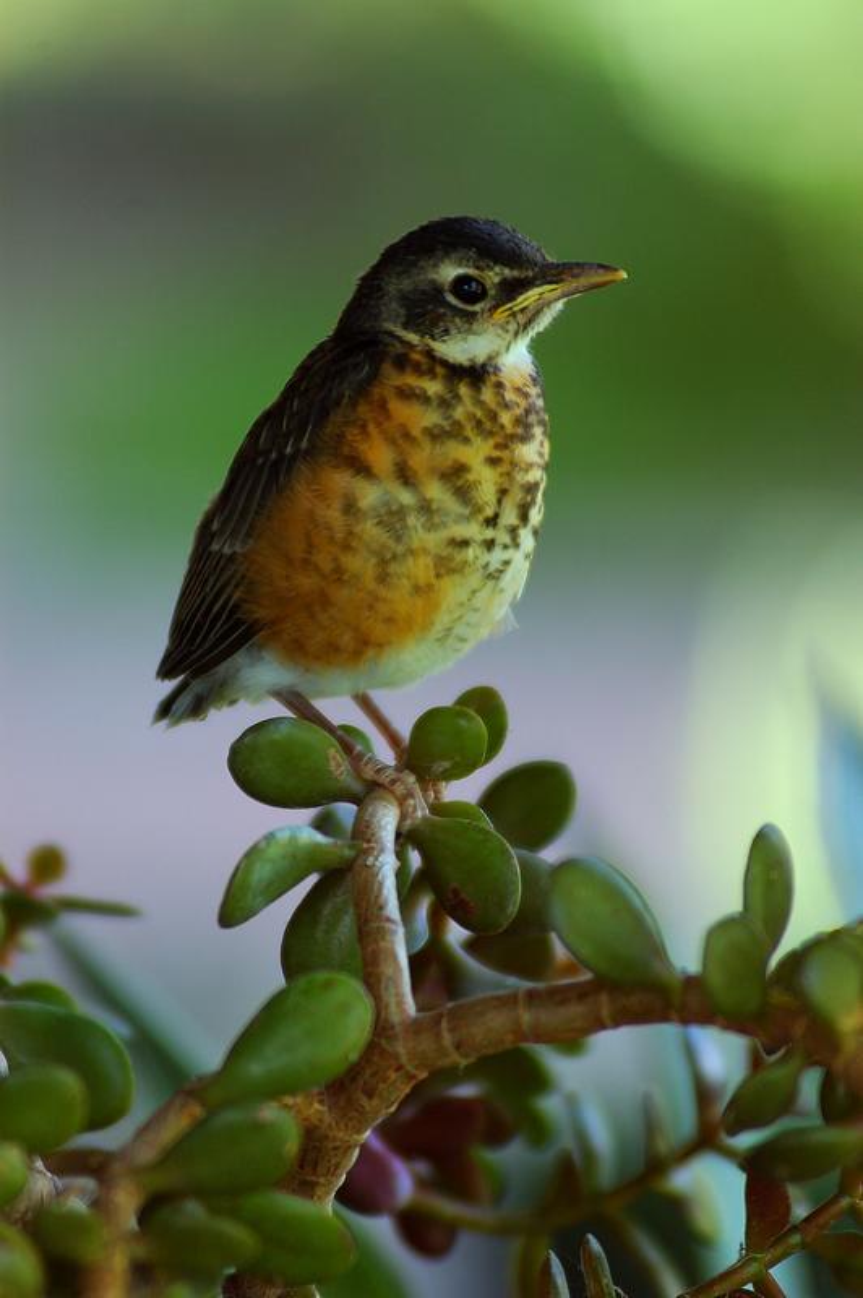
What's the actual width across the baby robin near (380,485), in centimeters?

Around 6.6 cm, I'd say.

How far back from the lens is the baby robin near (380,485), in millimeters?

558 mm or so.

